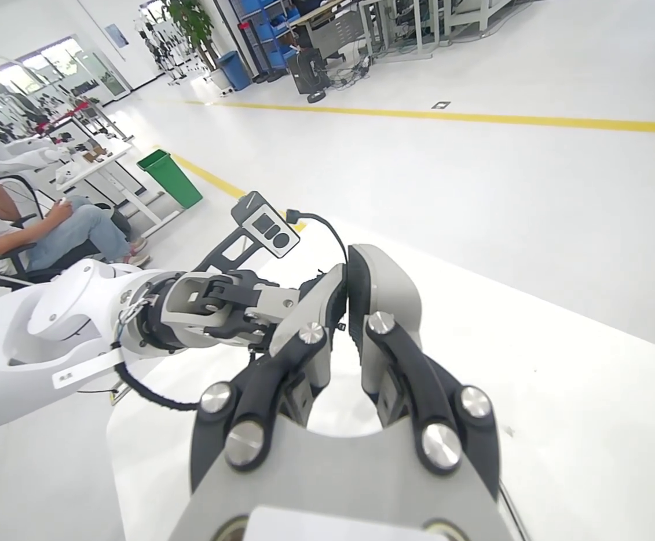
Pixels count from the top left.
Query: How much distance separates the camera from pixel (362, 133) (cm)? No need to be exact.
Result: 234
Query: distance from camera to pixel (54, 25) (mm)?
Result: 4538
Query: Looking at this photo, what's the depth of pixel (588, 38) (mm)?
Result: 1917
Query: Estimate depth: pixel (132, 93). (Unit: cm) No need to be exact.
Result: 576
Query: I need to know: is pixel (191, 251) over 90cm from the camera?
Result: yes
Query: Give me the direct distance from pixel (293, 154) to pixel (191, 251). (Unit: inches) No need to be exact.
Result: 53
